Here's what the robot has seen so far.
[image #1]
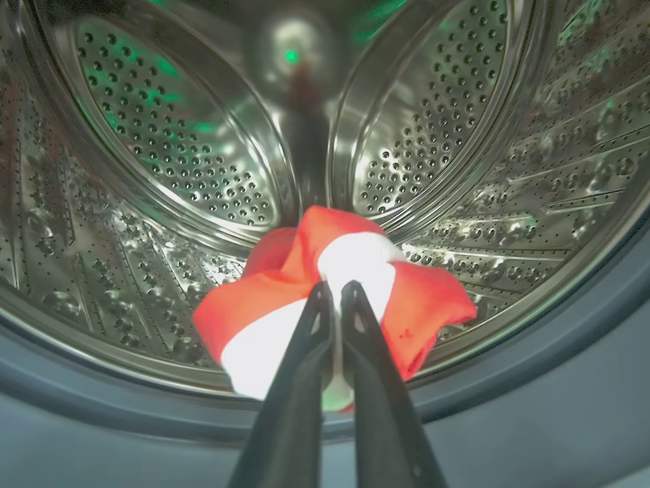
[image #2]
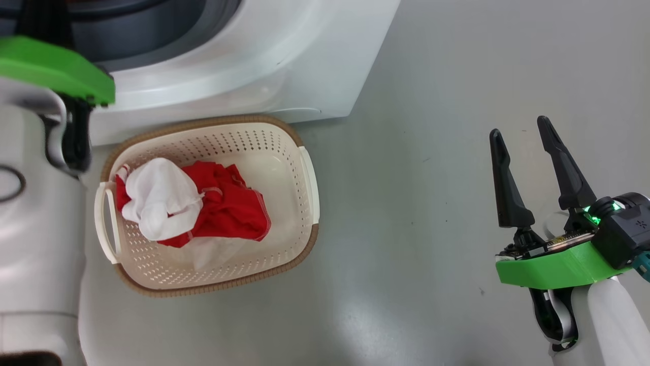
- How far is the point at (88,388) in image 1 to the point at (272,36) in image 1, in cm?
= 31.9
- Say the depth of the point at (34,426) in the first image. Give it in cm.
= 16.3
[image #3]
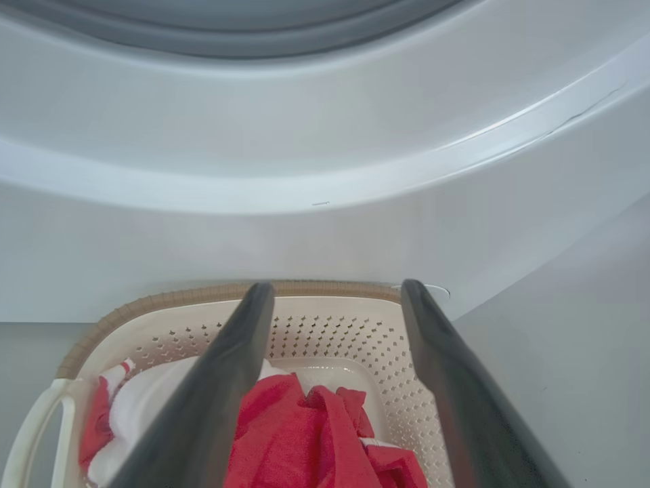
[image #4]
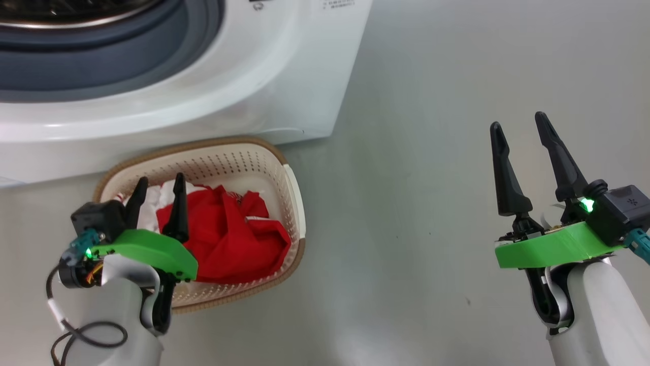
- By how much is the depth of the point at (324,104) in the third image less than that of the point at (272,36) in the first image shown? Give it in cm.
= 14.2
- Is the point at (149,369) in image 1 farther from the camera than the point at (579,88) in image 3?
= Yes
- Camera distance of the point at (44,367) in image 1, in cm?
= 18.7
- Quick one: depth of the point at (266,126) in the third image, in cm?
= 18.4
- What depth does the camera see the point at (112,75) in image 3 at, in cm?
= 15.6
